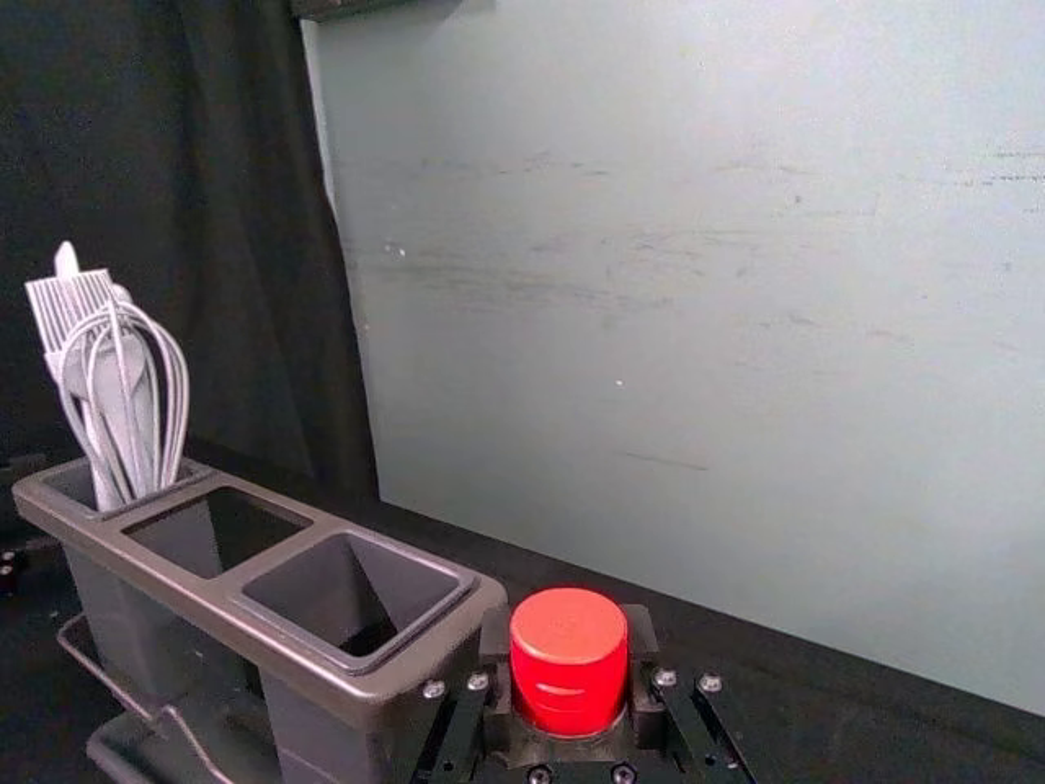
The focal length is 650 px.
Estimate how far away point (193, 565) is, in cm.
23.3
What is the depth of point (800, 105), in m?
0.561
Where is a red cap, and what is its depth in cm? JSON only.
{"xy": [567, 629], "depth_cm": 13.1}
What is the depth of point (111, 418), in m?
0.278
